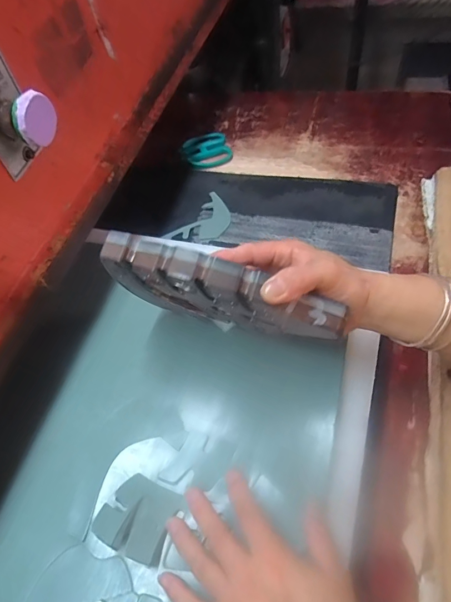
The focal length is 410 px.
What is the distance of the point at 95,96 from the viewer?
0.458 meters

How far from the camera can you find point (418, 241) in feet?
1.694

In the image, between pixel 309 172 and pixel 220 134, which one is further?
pixel 220 134

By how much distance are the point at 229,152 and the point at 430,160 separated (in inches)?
11.79

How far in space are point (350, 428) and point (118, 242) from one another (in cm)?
24.0

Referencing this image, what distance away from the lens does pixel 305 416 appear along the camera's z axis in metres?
0.345

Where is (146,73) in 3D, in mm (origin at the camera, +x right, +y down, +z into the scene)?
(-108, -311, 563)

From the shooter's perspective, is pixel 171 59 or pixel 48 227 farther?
pixel 171 59

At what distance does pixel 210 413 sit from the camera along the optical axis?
35.9 centimetres

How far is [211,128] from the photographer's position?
2.414 feet

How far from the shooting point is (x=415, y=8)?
4.582 ft

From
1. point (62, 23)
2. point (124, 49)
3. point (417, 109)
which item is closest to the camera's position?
point (62, 23)

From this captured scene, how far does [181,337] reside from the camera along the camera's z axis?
0.399 metres

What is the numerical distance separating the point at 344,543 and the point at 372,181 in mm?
475

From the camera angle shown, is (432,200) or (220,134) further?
(220,134)

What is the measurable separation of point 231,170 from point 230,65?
1.248 feet

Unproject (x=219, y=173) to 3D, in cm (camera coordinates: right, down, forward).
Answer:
(-1.0, -19.9, 64.1)

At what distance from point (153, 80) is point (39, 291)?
14.48 inches

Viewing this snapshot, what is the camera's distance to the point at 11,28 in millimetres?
336

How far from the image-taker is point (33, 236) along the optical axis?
0.385 metres

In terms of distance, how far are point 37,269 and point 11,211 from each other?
0.188 ft

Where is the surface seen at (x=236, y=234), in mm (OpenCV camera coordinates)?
(14, -89, 552)

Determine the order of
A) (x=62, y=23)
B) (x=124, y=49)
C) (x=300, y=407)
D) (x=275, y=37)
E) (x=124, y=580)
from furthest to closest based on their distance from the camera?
1. (x=275, y=37)
2. (x=124, y=49)
3. (x=62, y=23)
4. (x=300, y=407)
5. (x=124, y=580)
